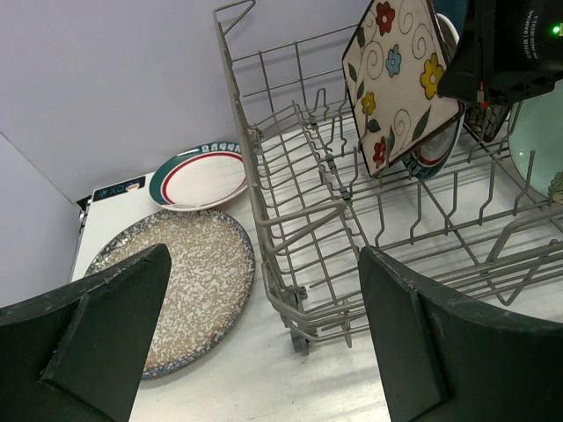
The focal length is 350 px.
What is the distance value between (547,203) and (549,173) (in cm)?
3.7

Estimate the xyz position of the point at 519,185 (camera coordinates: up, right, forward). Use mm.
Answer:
(38, 326, 456)

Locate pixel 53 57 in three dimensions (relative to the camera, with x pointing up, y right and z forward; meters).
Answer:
(0.234, -0.331, 0.509)

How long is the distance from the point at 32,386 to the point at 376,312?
0.101 meters

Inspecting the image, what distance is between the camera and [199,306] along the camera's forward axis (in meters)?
0.469

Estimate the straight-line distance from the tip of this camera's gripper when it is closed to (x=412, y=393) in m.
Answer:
0.078

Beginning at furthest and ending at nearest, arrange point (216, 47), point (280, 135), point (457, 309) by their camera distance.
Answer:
point (280, 135) → point (216, 47) → point (457, 309)

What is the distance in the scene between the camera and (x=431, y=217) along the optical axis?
18.71 inches

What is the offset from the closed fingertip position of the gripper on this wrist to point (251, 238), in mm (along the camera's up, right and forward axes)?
(-21, -31, 380)

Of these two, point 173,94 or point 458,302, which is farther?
point 173,94

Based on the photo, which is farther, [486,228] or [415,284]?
[486,228]

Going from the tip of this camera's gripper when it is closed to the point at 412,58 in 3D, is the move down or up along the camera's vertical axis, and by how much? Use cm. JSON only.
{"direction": "up", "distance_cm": 19.5}

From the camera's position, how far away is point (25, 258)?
0.533 meters

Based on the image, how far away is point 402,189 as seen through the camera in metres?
0.519

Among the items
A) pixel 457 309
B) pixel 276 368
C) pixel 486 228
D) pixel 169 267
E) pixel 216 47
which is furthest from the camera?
pixel 216 47

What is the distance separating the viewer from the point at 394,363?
10.4cm

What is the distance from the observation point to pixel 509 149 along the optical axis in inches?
18.35

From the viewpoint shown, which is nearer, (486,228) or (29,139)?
(486,228)

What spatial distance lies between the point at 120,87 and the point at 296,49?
0.298m

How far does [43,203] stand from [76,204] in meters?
0.094

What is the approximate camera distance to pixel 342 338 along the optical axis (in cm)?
40.8

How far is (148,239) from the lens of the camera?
0.572 m

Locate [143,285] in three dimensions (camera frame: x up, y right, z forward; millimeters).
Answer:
(-25, -46, 122)

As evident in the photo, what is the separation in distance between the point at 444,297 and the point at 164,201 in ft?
1.807

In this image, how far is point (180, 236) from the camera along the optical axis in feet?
1.833

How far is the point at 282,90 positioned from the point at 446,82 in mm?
346

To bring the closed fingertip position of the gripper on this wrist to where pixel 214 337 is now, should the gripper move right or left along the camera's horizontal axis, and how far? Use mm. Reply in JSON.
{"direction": "left", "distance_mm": 70}
